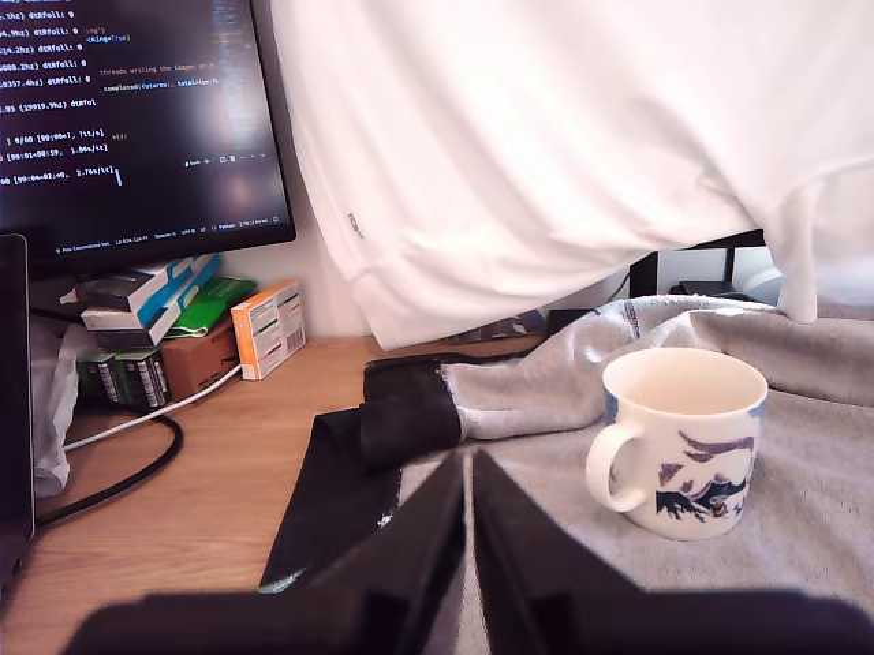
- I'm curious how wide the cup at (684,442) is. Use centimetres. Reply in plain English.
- The physical width of the cup at (684,442) comes out to 7.6 cm.
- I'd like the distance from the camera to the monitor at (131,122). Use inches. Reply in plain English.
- Relative to the camera, the monitor at (131,122) sits at a depth of 19.2 in.
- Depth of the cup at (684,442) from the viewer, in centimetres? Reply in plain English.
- The cup at (684,442) lies at roughly 30.2 cm from the camera.
